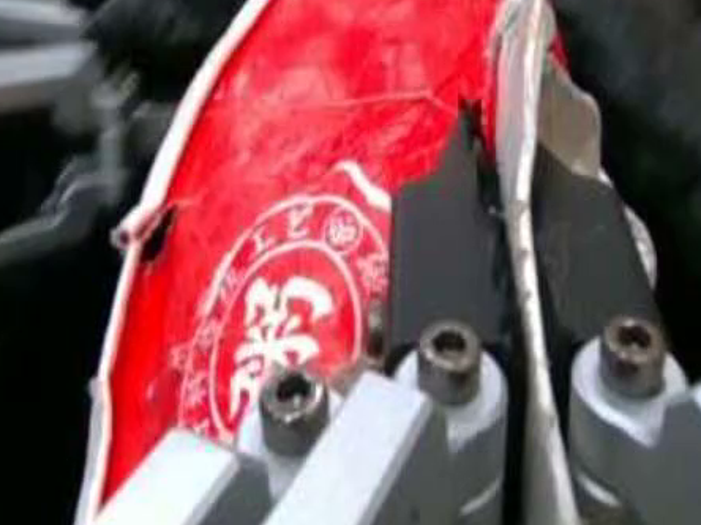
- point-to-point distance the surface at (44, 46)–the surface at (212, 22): 48 mm
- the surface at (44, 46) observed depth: 223 mm
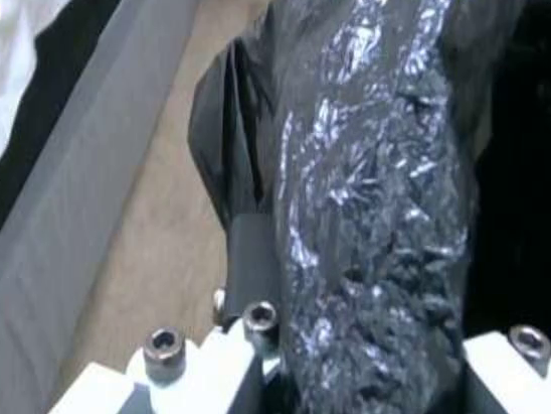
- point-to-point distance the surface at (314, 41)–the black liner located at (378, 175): 37 mm
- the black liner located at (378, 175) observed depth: 88 mm
